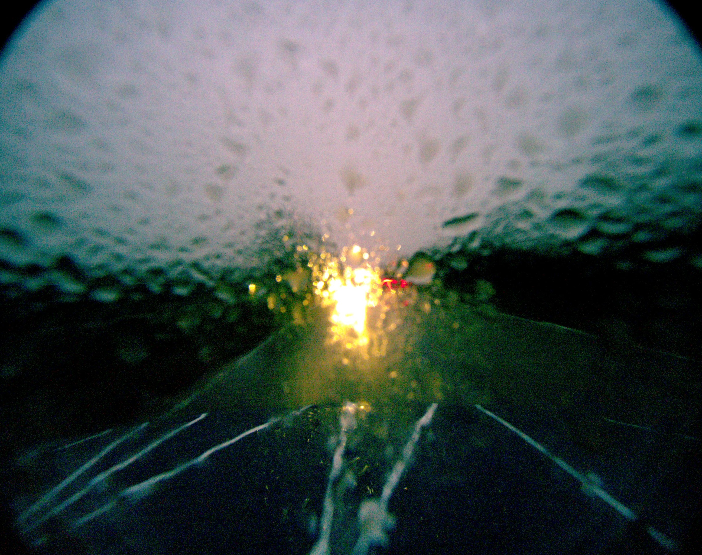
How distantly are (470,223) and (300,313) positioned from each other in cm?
1712

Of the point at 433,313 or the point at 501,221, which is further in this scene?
the point at 501,221

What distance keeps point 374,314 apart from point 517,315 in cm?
567

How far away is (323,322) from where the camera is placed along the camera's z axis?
9413 mm

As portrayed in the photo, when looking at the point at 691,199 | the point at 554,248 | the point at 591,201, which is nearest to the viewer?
the point at 691,199

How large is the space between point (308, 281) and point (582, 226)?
2851 cm

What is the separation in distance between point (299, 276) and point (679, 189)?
33291 mm

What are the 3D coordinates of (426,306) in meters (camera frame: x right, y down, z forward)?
(3.87, 1.37, 12.89)

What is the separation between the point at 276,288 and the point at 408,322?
48.6 ft

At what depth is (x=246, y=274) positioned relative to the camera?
1950 centimetres

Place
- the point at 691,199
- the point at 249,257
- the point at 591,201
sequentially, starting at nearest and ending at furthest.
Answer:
the point at 691,199 < the point at 591,201 < the point at 249,257

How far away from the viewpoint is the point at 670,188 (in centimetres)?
865

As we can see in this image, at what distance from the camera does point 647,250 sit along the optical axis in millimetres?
8590

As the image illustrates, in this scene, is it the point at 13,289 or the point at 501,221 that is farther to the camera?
the point at 501,221

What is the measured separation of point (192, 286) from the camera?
29.5 metres

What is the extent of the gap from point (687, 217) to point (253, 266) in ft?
72.0

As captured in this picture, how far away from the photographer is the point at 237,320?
12336mm

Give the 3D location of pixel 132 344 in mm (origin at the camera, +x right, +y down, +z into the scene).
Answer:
(-5829, 1695, 6520)

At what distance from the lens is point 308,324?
904 centimetres

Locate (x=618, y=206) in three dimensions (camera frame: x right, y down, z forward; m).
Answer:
(10.82, -2.98, 10.04)

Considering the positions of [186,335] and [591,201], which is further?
[591,201]

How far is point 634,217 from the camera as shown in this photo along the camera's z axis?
31.6 ft

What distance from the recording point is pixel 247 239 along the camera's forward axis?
18.7 meters
